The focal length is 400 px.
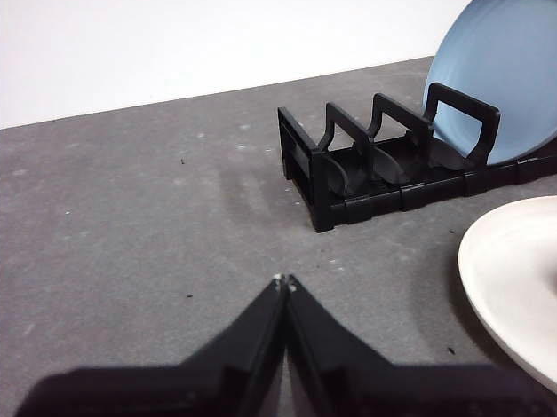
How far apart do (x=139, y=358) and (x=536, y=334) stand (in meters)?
0.25

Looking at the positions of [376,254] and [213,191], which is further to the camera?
[213,191]

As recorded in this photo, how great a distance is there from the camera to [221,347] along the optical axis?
0.09m

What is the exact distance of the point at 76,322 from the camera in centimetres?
29.5

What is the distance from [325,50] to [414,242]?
54.4 centimetres

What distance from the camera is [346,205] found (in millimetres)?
353

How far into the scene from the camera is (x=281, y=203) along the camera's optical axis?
1.316 feet

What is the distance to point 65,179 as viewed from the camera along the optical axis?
1.632ft

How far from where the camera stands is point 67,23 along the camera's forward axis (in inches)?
25.42

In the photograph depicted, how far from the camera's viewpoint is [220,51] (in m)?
0.72

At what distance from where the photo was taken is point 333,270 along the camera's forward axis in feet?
1.02

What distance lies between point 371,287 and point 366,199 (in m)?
0.09

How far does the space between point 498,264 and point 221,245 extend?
218 mm

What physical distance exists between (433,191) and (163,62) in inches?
21.24

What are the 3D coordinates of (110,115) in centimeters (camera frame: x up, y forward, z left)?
(15.8, 69.5, 28.6)

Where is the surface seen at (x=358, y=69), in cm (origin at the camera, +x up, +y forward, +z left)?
(27.2, 78.9, -15.7)

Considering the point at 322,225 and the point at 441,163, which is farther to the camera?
the point at 441,163

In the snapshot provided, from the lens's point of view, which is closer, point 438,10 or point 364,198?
point 364,198

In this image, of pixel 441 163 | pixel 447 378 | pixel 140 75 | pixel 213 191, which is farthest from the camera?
pixel 140 75

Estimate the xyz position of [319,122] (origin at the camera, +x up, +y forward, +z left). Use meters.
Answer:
(0.124, 0.579, -0.059)

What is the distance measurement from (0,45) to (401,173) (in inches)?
25.69

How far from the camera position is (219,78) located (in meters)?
0.75

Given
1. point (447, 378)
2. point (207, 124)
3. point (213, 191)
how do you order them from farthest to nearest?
point (207, 124) > point (213, 191) > point (447, 378)
